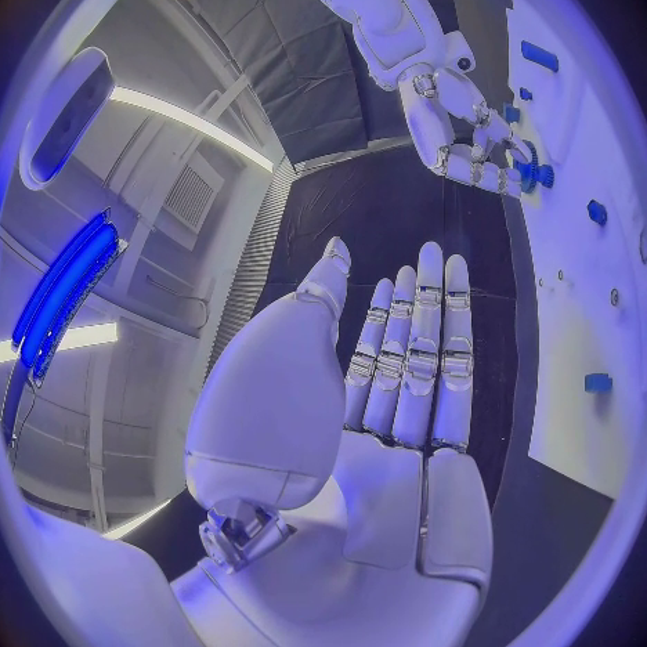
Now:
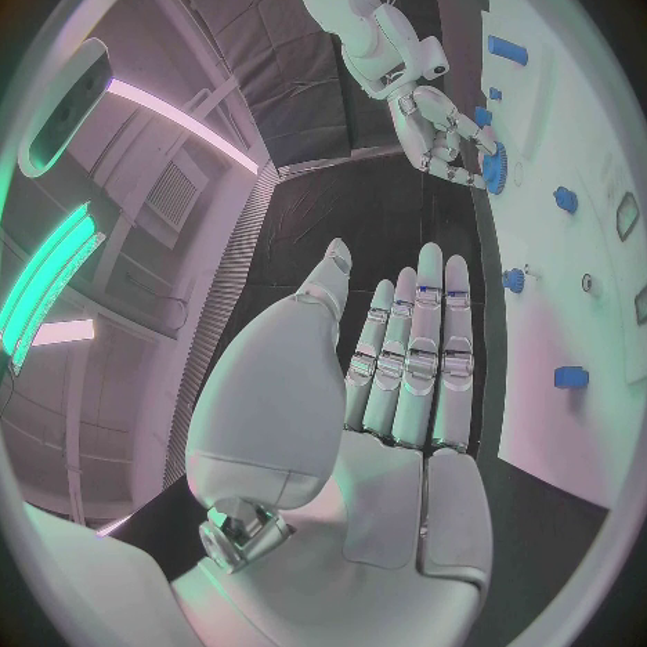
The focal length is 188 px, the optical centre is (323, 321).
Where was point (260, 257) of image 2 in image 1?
[280, 255]
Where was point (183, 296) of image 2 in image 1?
[204, 296]
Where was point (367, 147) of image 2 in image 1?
[384, 137]
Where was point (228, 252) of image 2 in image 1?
[248, 251]
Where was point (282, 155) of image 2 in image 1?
[298, 151]
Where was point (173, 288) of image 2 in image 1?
[194, 288]
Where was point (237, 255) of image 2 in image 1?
[256, 253]
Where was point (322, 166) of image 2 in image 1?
[339, 160]
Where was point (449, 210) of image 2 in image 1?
[471, 201]
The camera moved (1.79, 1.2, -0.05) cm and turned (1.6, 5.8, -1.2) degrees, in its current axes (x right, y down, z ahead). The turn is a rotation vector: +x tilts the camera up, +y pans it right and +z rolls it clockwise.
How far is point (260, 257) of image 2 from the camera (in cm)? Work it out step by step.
In image 1: (280, 255)
Lens distortion: too large to triangulate
Depth by eye ≈ 120.8 cm
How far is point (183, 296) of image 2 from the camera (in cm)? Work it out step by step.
In image 1: (204, 296)
Lens distortion: too large to triangulate
Depth by eye ≈ 156.3 cm
